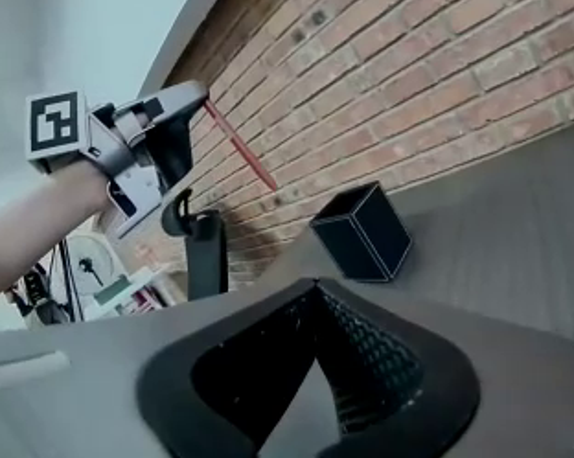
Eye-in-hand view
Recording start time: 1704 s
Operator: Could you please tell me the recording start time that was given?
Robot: 1704 s
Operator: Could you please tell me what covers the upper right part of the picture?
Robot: It is a brick wall with pale mortar lines.
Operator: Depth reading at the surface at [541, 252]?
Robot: approximately 23.0 cm
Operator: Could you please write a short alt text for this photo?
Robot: A hand-held gripper holds a thin red stick above a table beside a brick wall, seen from another gripper's camera.
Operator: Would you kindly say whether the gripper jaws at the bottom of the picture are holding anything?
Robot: No, there is nothing visible between the jaws at the bottom.
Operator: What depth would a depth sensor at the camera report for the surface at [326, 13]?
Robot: approximately 46.6 cm
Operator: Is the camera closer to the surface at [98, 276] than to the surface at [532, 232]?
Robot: no
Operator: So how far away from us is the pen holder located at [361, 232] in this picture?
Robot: approximately 35.7 cm
